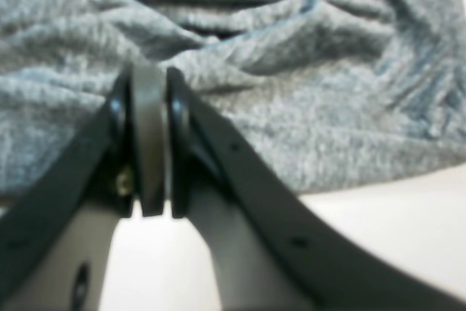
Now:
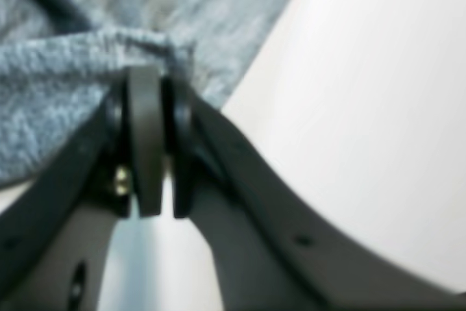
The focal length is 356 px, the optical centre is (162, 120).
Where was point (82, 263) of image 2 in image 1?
on the gripper
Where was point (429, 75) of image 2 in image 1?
out of view
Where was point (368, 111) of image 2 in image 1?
out of view
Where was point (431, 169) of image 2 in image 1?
out of view
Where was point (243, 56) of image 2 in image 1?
out of view
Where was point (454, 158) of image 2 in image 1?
out of view
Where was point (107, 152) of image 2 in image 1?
on the gripper
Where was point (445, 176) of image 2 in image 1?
out of view
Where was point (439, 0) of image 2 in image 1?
out of view
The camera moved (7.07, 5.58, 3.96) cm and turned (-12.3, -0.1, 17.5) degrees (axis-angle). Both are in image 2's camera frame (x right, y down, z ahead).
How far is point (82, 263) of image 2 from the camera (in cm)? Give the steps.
Match in image 1: it moves with the camera, so can't triangulate
Depth by eye ~ 7.3 cm
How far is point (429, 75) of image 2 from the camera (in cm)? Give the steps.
Match in image 1: out of view, so can't triangulate
Depth by eye ~ 16.9 cm
